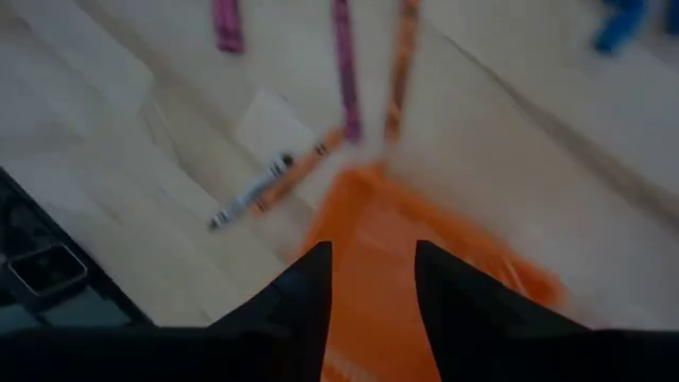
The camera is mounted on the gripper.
Range to the surface at (439, 98)?
A: 0.306 metres B: 0.124 metres C: 0.195 metres D: 0.481 metres
=> C
Find the depth of the surface at (236, 232).
A: 0.263 metres B: 2.293 metres C: 0.542 metres D: 1.115 metres
=> A
Estimate the camera's range to the surface at (624, 82).
A: 0.086 metres B: 0.166 metres
=> B
Kindly provide the distance between the surface at (236, 232) and the surface at (290, 22).
A: 0.153 metres B: 0.082 metres
=> A
distance camera the surface at (479, 173)
A: 0.041 metres B: 0.196 metres C: 0.428 metres D: 0.090 metres
=> B
Tell me how far it is between the surface at (439, 98) and the surface at (22, 282).
A: 0.033 metres B: 0.161 metres C: 0.354 metres D: 0.073 metres
=> C
distance from the surface at (479, 173) to the surface at (624, 82)?
A: 0.079 metres B: 0.156 metres C: 0.040 metres D: 0.307 metres
=> A
Quick one: depth of the surface at (508, 41)?
A: 0.178 metres B: 0.095 metres C: 0.050 metres
=> A
